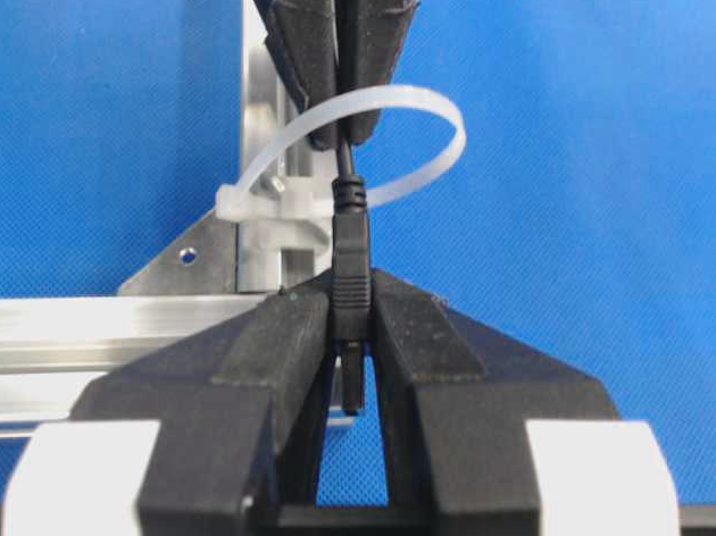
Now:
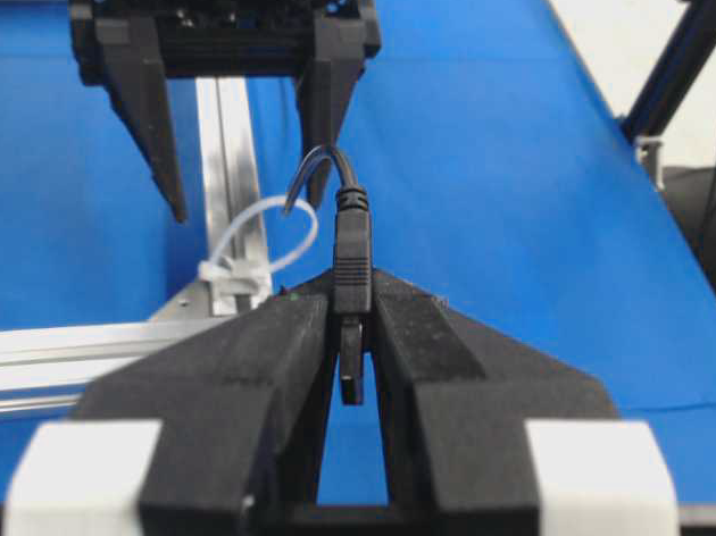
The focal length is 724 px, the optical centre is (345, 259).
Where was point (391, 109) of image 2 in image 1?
out of view
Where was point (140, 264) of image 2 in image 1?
[128, 157]
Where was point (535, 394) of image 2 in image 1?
on the gripper
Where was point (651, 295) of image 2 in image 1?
out of view
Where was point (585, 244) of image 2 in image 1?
out of view
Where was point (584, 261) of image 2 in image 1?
out of view
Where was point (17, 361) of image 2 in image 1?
out of view
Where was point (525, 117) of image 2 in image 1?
out of view
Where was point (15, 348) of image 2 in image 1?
out of view
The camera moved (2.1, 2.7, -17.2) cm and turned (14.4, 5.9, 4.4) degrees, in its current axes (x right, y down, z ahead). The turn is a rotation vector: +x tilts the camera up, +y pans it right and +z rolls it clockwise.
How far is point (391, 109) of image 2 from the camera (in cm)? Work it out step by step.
Match in image 1: out of view, so can't triangulate
Depth by eye ≈ 49.1 cm
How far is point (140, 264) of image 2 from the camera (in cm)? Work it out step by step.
Match in image 1: (128, 157)
Lens distortion: small
Without the rotation = (128, 157) rotated by (-14.4, -5.9, -4.4) degrees = (43, 360)
Parallax in x = 43 - 140 = -97 px
Pixels from centre = 43 - 345 = -302 px
Depth = (focal length · move right - pixels from centre · move ahead) / parallax = (724 · 2.1 - (-302) · (-17.2)) / (-97) = (1520.4 - 5194.4) / (-97) = -3674 / (-97) = 37.9 cm
